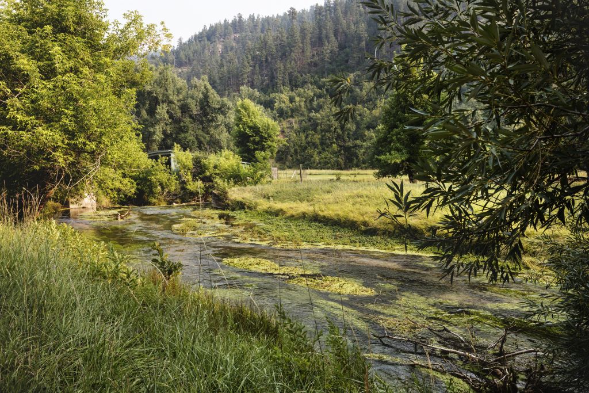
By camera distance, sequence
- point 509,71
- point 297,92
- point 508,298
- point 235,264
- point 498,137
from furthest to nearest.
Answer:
point 297,92, point 235,264, point 508,298, point 498,137, point 509,71

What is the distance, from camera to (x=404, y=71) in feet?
9.63

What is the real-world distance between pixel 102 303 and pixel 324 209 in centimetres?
1176

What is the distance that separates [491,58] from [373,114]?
56.2 meters

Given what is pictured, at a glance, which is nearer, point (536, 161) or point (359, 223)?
point (536, 161)

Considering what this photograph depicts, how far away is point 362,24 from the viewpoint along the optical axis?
253 feet

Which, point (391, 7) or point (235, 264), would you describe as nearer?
point (391, 7)

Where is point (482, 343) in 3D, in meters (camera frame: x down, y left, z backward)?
(1.98, -2.55, -4.64)

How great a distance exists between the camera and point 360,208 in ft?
45.2

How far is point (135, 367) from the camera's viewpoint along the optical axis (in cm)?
261

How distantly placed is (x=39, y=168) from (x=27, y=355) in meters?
14.6

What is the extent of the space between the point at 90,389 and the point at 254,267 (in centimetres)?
666

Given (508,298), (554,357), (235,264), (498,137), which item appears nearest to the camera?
(498,137)

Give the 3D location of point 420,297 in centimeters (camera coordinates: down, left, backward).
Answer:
(195, -243, -664)

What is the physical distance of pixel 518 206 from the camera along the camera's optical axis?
1.80m

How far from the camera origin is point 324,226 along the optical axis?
13781 mm

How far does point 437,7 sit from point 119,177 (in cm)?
1801

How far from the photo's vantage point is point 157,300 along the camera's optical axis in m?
4.04

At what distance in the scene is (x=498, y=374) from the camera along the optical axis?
3520mm

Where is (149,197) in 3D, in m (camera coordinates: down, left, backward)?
(0.08, 10.17, -24.16)

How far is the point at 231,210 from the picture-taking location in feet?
63.3

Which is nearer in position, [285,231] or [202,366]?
[202,366]

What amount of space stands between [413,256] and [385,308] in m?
4.12
